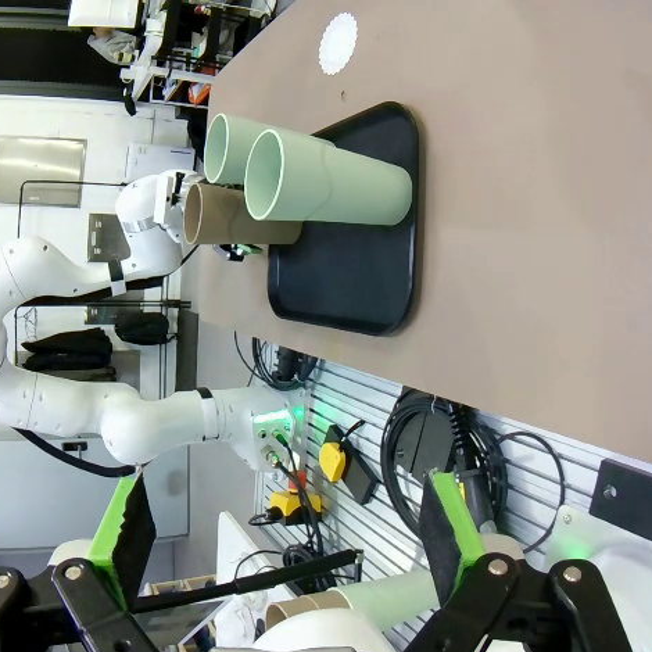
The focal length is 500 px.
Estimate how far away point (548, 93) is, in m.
0.329
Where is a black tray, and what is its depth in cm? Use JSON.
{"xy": [348, 276], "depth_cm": 60.8}
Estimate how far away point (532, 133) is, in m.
0.353
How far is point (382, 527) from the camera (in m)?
0.772
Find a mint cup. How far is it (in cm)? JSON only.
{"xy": [300, 176], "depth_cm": 42.4}
